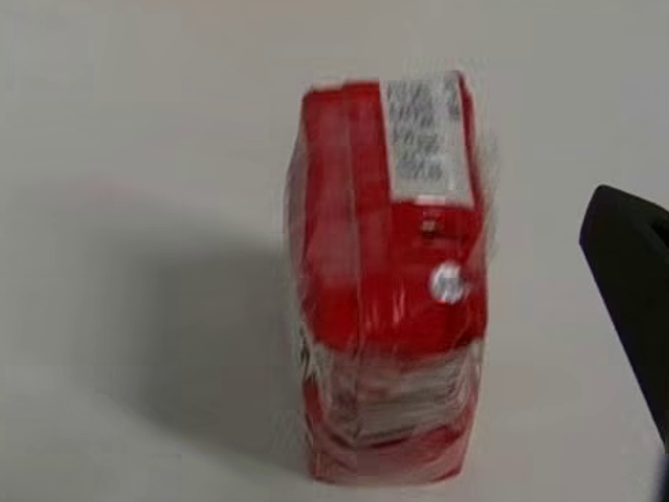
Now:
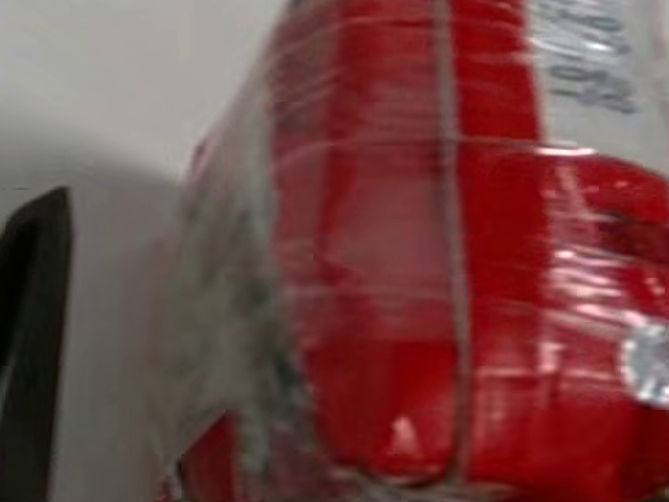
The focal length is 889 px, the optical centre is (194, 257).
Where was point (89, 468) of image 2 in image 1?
[254, 438]
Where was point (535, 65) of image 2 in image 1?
[390, 165]
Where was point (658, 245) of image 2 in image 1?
[441, 243]
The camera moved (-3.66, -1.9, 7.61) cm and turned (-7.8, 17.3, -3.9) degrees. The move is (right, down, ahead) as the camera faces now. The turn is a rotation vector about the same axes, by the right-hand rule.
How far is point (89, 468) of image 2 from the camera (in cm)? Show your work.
Same point in image 1: (254, 438)
Lens distortion: small
With the camera's turn undone = (254, 438) rotated by (7.8, -17.3, 3.9) degrees = (-26, 311)
Shift in y = 311 − 468 = -157 px
Pixels from centre = 311 − 257 = 54 px
Depth = (focal length × move down − pixels from centre × move ahead) ÷ shift = (889 × (-1.9) − 54 × 7.61) ÷ (-157) = (-1689.1 − 410.94) ÷ (-157) = -2100.04 ÷ (-157) = 13.4 cm
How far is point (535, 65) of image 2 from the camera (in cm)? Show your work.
Same point in image 1: (390, 165)
Lens distortion: small
With the camera's turn undone = (390, 165) rotated by (7.8, -17.3, 3.9) degrees = (129, 47)
Shift in x = 129 − 535 = -406 px
Pixels from centre = 129 − 194 = -65 px
Depth = (focal length × move right − pixels from centre × move ahead) ÷ shift = (889 × (-3.66) − (-65) × 7.61) ÷ (-406) = (-3253.74 − (-494.65)) ÷ (-406) = -2759.09 ÷ (-406) = 6.8 cm
